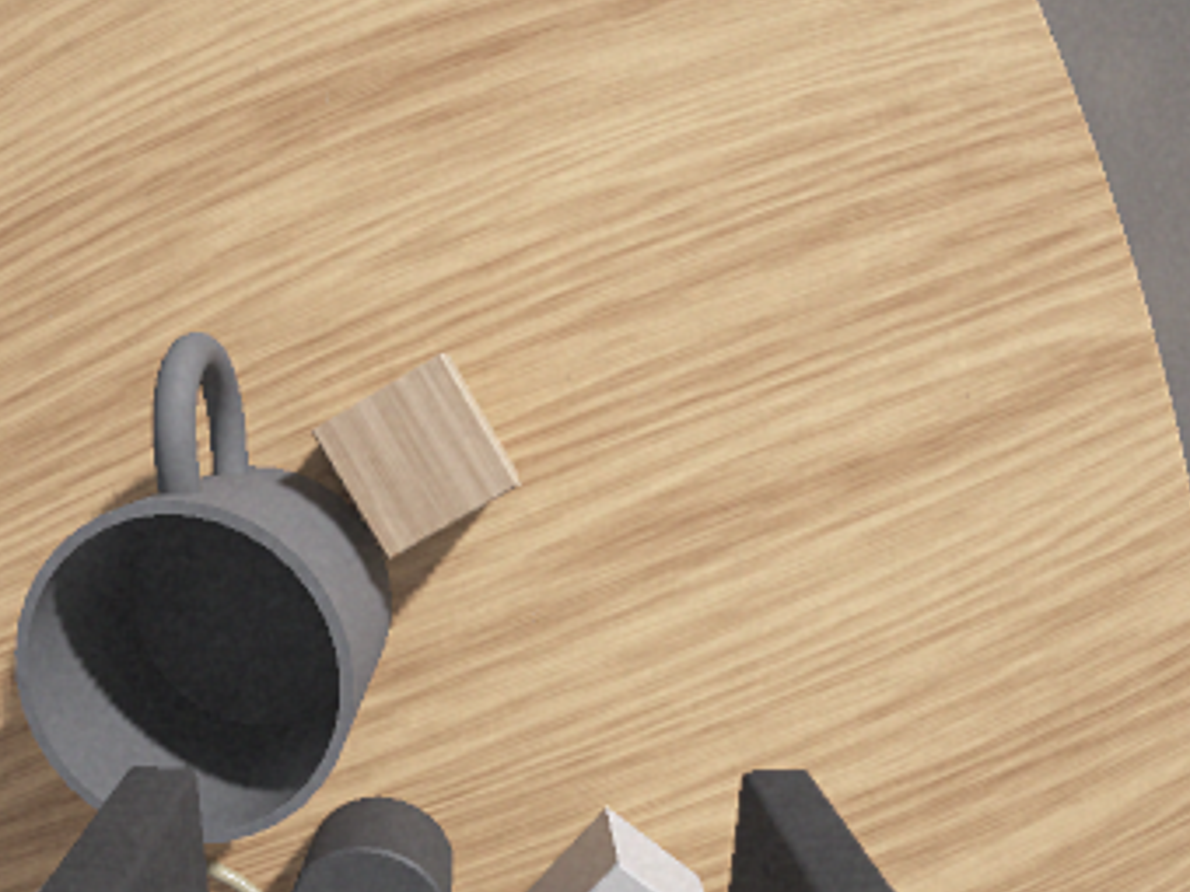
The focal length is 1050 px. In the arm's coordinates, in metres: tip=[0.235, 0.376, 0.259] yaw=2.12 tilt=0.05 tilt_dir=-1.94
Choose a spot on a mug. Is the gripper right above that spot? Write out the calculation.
Mug: at (208, 620)
Where the gripper would land: (488, 550)
Offset right in the picture ≈ -0.081 m
Offset up in the picture ≈ -0.020 m
Picture right, in the arm's axes = (cos(yaw), sin(yaw)) = (cos(2.12), sin(2.12)) = (-0.522, 0.853)
Picture up, in the arm's axes = (-sin(yaw), cos(yaw)) = (-0.853, -0.522)
Move = offset right × picture right + offset up × picture up = -0.081 × (-0.522, 0.853) + (-0.020) × (-0.853, -0.522) = (0.059, -0.059) m
Goal = tip + move = (0.235, 0.376) + (0.059, -0.059) = (0.294, 0.317) m
Length of the move = √(0.059² + (-0.059)²) = 0.083 m
Lined up (within 0.02 m)? 0.083 ≥ 0.02, so no
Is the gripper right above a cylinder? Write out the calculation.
Cylinder: at (372, 890)
Where the gripper would land: (488, 550)
Offset right in the picture ≈ -0.031 m
Offset up in the picture ≈ -0.087 m
Picture right, in the arm's axes = (cos(yaw), sin(yaw)) = (cos(2.12), sin(2.12)) = (-0.522, 0.853)
Picture up, in the arm's axes = (-sin(yaw), cos(yaw)) = (-0.853, -0.522)
Move = offset right × picture right + offset up × picture up = -0.031 × (-0.522, 0.853) + (-0.087) × (-0.853, -0.522) = (0.090, 0.019) m
Goal = tip + move = (0.235, 0.376) + (0.090, 0.019) = (0.325, 0.395) m
Length of the move = √(0.090² + 0.019²) = 0.092 m
Lined up (within 0.02 m)? 0.092 ≥ 0.02, so no
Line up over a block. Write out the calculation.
Block: at (418, 456)
Where the gripper would land: (488, 550)
Offset right in the picture ≈ -0.017 m
Offset up in the picture ≈ 0.030 m
Picture right, in the arm's axes = (cos(yaw), sin(yaw)) = (cos(2.12), sin(2.12)) = (-0.522, 0.853)
Picture up, in the arm's axes = (-sin(yaw), cos(yaw)) = (-0.853, -0.522)
Move = offset right × picture right + offset up × picture up = -0.017 × (-0.522, 0.853) + 0.030 × (-0.853, -0.522) = (-0.017, -0.030) m
Goal = tip + move = (0.235, 0.376) + (-0.017, -0.030) = (0.218, 0.346) m
Length of the move = √((-0.017)² + (-0.030)²) = 0.034 m
Lined up before the move (within 0.02 m)? 0.034 ≥ 0.02, so no
